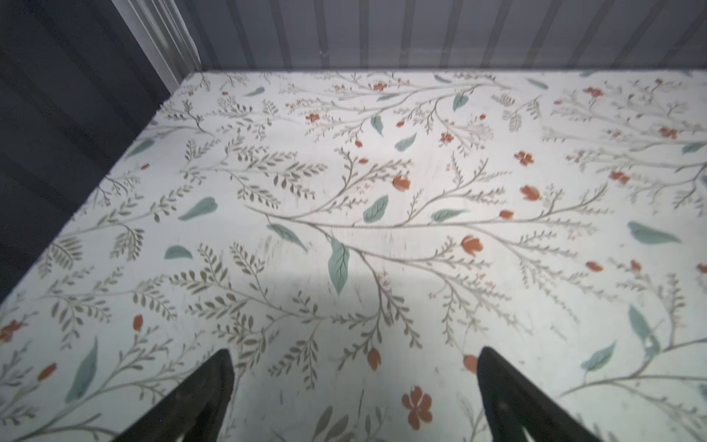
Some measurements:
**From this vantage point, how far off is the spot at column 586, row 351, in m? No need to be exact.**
About 0.14 m

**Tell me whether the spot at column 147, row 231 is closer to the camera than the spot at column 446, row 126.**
Yep

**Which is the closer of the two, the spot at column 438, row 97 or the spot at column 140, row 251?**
The spot at column 140, row 251

